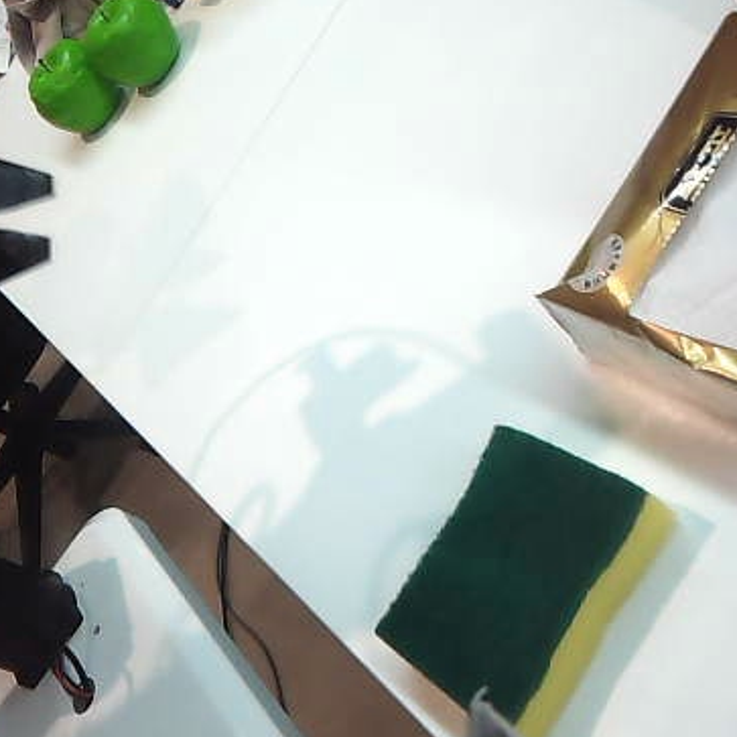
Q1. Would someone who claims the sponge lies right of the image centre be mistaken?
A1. no

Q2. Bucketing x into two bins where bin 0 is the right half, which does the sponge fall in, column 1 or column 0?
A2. column 0

